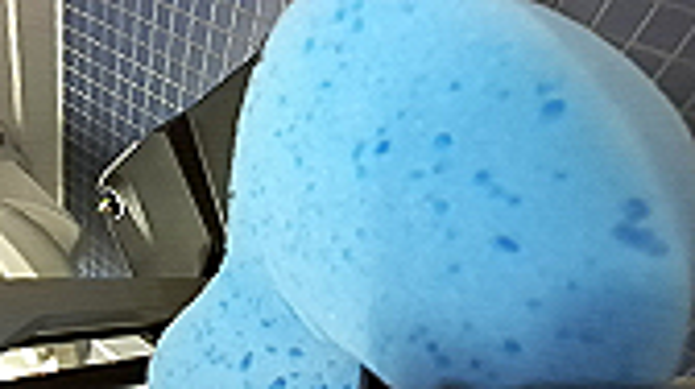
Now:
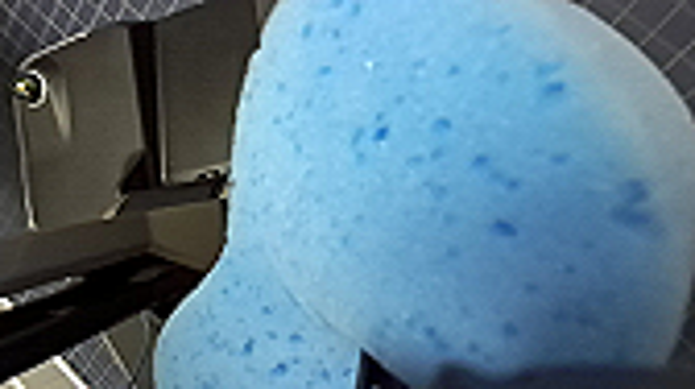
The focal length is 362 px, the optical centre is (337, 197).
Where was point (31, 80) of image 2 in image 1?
[109, 198]
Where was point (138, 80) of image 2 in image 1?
[188, 177]
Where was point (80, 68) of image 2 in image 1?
[141, 177]
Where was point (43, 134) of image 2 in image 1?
[132, 239]
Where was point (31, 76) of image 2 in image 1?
[107, 194]
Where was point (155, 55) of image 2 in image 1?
[195, 147]
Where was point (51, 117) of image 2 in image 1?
[133, 224]
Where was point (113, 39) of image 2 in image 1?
[158, 146]
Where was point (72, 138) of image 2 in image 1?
[153, 239]
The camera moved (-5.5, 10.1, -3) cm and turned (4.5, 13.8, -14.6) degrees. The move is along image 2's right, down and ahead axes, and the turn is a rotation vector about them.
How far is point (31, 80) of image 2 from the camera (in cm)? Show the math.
Same point in image 1: (109, 198)
Lens distortion: small
With the camera's turn undone = (109, 198) rotated by (-4.5, -13.8, 14.6) degrees = (-30, 147)
Shift in y = 147 - 80 = 67 px
Pixels from centre = 147 - 197 = -50 px
Depth = (focal length × move down - pixels from centre × move ahead) / shift = (362 × 10.1 - (-50) × (-3)) / 67 = (3656.2 - 150) / 67 = 3506.2 / 67 = 52.3 cm
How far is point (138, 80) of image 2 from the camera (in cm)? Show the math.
Same point in image 1: (188, 177)
Lens distortion: small
With the camera's turn undone = (188, 177) rotated by (-4.5, -13.8, 14.6) degrees = (83, 150)
Shift in y = 150 - 80 = 70 px
Pixels from centre = 150 - 197 = -47 px
Depth = (focal length × move down - pixels from centre × move ahead) / shift = (362 × 10.1 - (-47) × (-3)) / 70 = (3656.2 - 141) / 70 = 3515.2 / 70 = 50.2 cm
